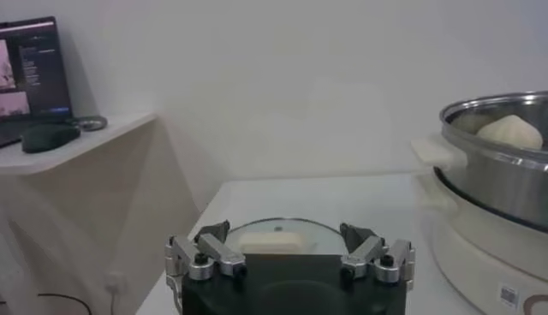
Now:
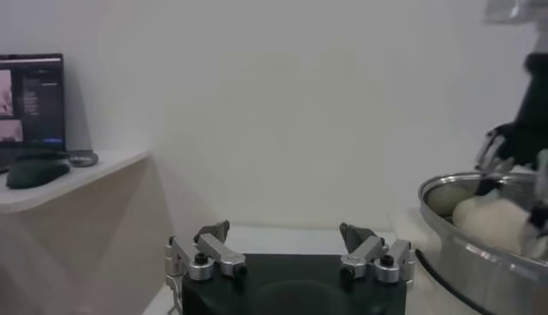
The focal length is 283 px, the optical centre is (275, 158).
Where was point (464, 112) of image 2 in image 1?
[483, 40]
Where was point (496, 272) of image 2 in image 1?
[528, 177]
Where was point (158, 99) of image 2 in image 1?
[159, 57]
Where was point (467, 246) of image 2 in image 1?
[496, 156]
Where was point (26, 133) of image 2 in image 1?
[31, 105]
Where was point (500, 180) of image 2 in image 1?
[526, 101]
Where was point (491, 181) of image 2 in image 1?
[516, 102]
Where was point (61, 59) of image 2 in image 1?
[54, 23]
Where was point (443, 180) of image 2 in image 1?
[465, 105]
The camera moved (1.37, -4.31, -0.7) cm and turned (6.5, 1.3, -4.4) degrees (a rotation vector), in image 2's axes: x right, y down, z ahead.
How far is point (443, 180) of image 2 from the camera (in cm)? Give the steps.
Match in image 1: (465, 105)
Lens distortion: small
Corrected for the turn = (465, 105) rotated by (-6.5, -1.3, 4.4) degrees = (456, 152)
Parallax in y = 152 − 180 = -28 px
Pixels from centre = 152 − 158 = -6 px
Depth = (focal length × move down − pixels from centre × move ahead) ÷ parallax = (283 × (-4.31) − (-6) × (-0.7)) ÷ (-28) = (-1219.73 − 4.2) ÷ (-28) = -1223.93 ÷ (-28) = 43.7 cm
